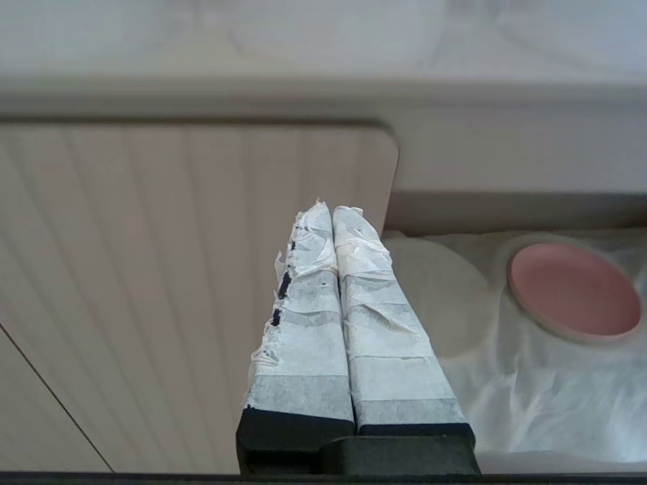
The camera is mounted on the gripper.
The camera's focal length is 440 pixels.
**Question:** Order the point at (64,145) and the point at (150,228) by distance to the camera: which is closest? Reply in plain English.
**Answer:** The point at (64,145).

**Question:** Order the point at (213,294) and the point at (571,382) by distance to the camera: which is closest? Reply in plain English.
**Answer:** The point at (213,294).

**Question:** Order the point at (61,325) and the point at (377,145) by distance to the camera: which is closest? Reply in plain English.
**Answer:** The point at (377,145).

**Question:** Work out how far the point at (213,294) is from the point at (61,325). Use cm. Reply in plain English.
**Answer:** Estimated: 18.1 cm.

